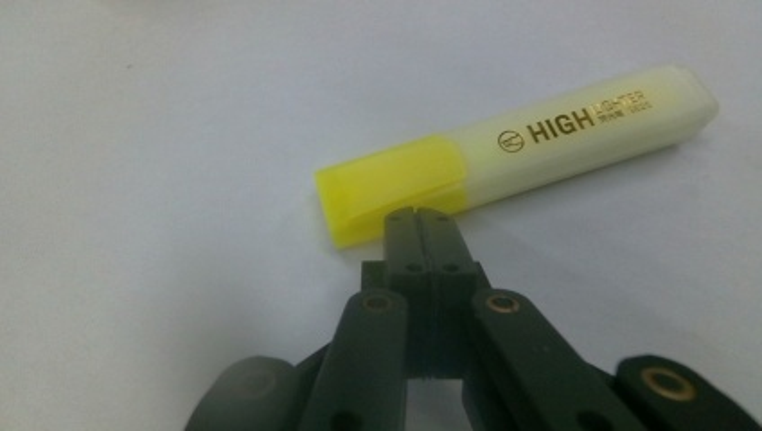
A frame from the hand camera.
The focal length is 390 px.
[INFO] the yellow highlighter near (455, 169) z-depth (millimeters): 109
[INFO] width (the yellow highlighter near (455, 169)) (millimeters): 23
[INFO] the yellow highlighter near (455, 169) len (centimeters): 12
